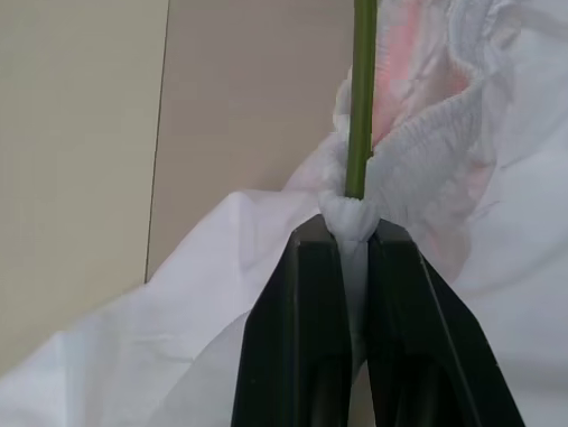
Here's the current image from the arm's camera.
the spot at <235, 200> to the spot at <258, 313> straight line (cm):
17.5
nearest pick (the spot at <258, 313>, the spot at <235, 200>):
spot at <258, 313>
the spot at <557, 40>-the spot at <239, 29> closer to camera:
spot at <557, 40>
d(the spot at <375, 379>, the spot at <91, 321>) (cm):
22.9
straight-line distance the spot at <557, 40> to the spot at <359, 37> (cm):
19.0
